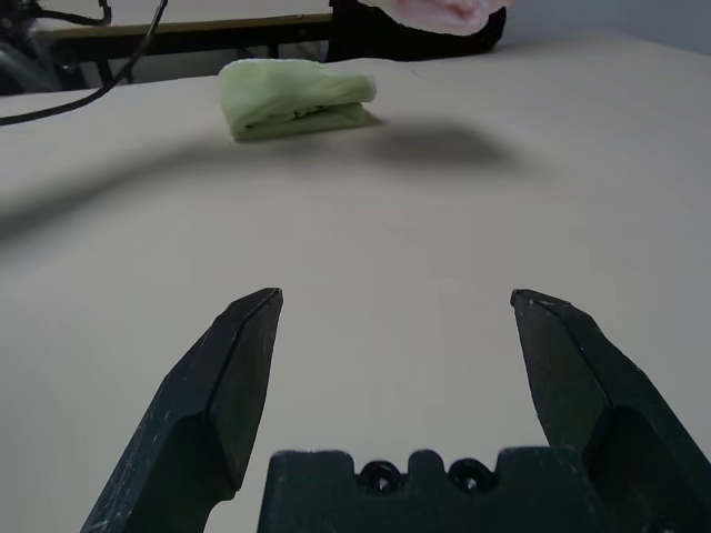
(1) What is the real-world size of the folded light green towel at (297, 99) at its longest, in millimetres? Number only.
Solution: 184
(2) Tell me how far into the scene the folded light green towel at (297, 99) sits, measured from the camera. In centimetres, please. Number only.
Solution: 49.5
